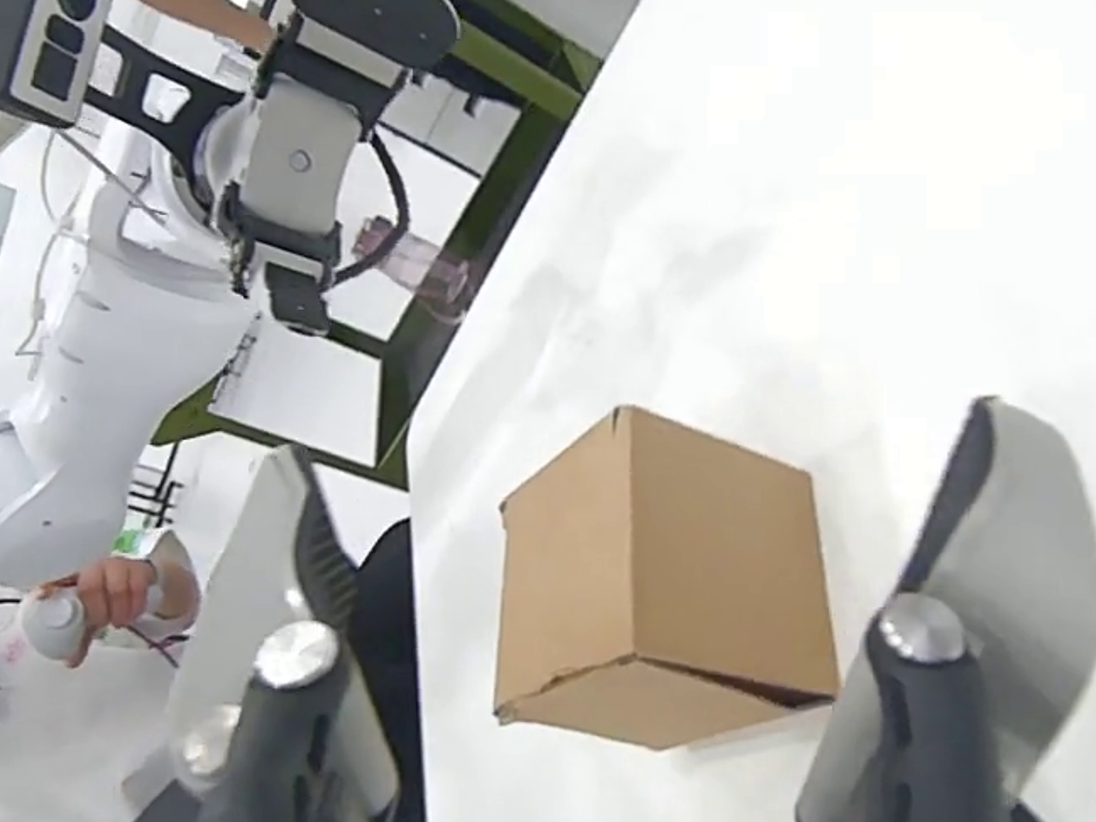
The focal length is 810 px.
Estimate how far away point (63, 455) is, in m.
0.511
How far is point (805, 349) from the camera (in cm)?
31.3
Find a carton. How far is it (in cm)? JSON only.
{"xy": [658, 575], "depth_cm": 23.2}
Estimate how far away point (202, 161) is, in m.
0.354
